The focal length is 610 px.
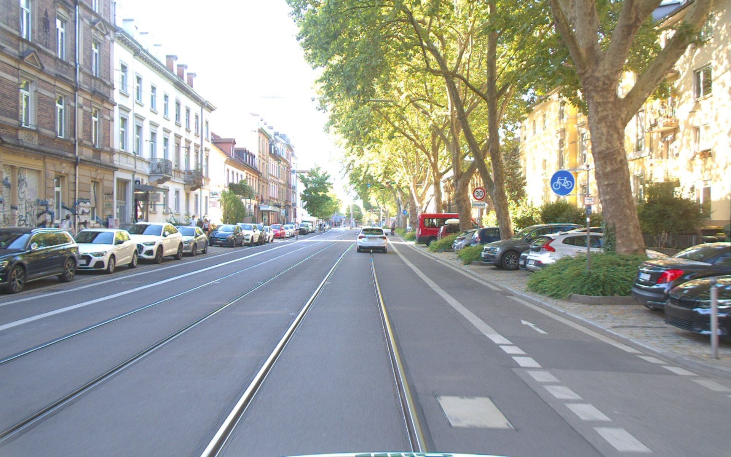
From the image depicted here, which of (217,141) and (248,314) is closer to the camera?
(248,314)

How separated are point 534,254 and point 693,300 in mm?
9475

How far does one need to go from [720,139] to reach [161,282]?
26506 millimetres

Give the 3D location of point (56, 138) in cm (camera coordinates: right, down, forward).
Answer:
(-1517, -394, 2959)

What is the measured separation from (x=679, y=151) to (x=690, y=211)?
853 centimetres

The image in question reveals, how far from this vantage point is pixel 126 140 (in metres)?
38.7

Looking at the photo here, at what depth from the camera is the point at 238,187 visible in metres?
69.4

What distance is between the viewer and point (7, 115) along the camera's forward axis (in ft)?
83.5

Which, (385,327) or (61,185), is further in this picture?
(61,185)

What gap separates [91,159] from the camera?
109 ft

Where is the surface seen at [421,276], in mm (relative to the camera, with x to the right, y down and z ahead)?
(1572, 1565, 19430)

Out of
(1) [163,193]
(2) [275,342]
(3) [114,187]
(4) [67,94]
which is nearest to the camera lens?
(2) [275,342]

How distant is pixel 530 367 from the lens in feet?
23.0

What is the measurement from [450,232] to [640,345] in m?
33.4

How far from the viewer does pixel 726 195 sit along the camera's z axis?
1151 inches

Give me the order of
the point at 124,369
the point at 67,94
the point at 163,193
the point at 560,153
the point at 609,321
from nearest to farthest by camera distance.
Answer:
the point at 124,369 < the point at 609,321 < the point at 67,94 < the point at 163,193 < the point at 560,153

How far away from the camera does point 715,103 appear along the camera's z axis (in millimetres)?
30152

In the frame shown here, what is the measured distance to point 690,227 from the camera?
2612 centimetres

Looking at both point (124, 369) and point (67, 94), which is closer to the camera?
point (124, 369)

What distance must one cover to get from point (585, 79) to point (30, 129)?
24.1 metres

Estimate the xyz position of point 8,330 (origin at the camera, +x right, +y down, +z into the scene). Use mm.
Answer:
(-5519, 1531, 9343)

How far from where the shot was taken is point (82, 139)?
3231cm

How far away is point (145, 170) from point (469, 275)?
2874 centimetres
